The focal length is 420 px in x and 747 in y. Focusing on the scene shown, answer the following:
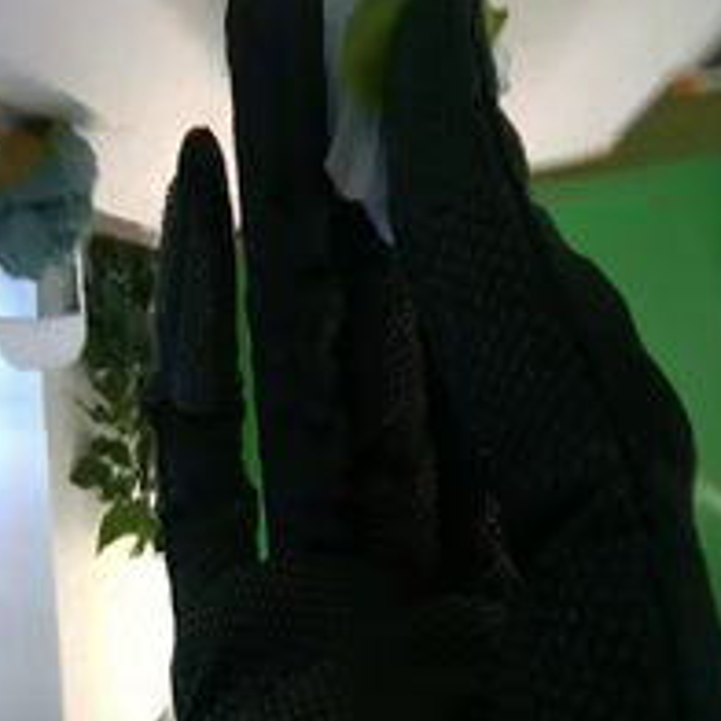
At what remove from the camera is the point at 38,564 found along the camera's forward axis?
226.3 cm

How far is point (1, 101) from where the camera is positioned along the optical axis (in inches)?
4.91

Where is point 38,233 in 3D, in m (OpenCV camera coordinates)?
(-0.105, -0.023, 0.134)

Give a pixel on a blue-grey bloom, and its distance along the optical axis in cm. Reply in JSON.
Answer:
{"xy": [34, 200], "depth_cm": 13.3}

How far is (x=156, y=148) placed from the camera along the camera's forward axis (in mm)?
168

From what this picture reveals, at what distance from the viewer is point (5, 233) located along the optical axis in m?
0.131

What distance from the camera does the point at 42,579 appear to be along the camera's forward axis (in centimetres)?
226.5

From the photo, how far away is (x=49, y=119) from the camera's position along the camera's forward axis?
136 millimetres

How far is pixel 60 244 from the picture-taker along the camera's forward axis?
0.138 meters

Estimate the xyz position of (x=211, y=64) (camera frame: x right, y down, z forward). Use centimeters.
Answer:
(-4.6, -5.1, 12.7)

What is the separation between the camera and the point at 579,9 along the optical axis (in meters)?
0.130
